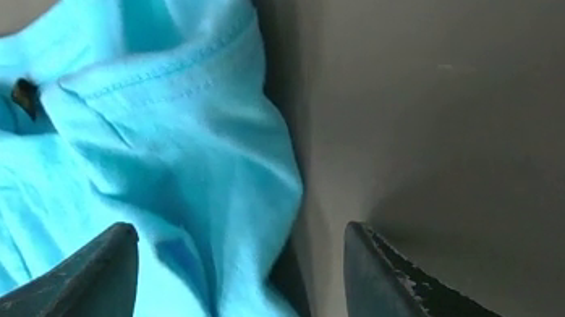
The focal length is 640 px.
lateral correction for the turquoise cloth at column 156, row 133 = Left.
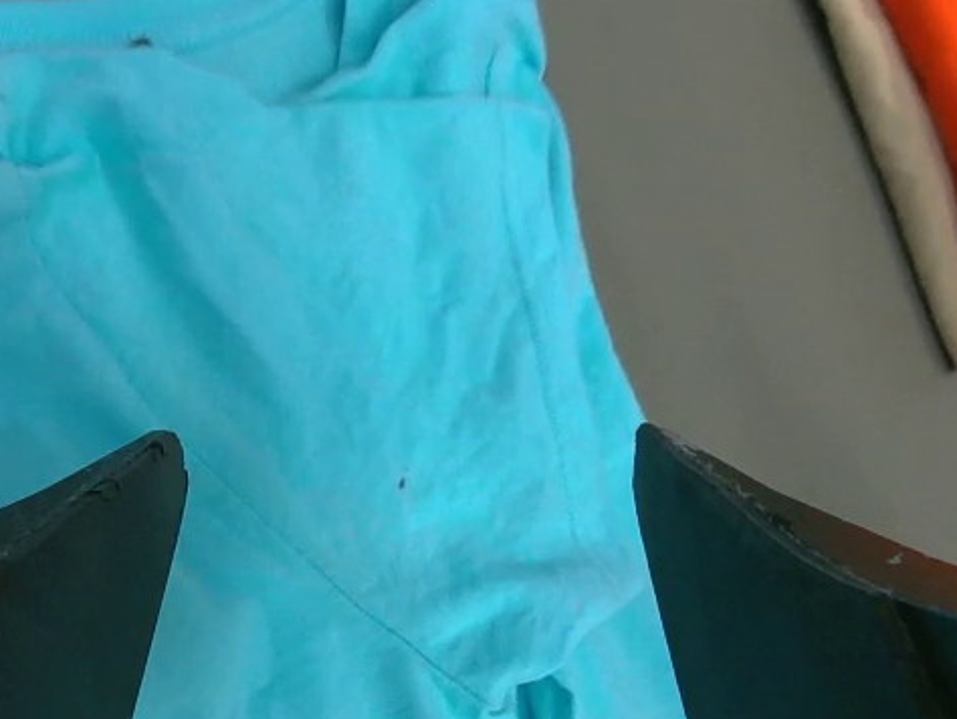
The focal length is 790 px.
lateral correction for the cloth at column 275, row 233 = Left.
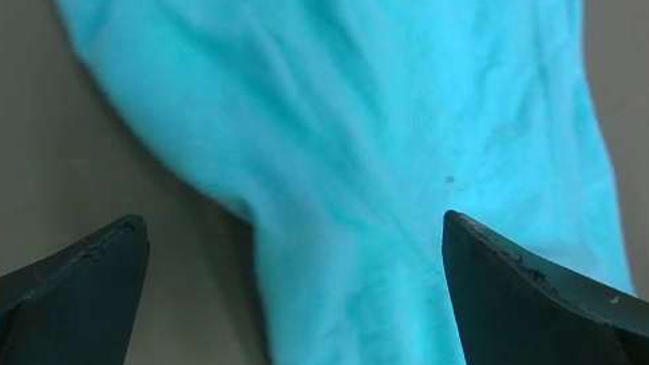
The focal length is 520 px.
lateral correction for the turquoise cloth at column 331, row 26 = Right.
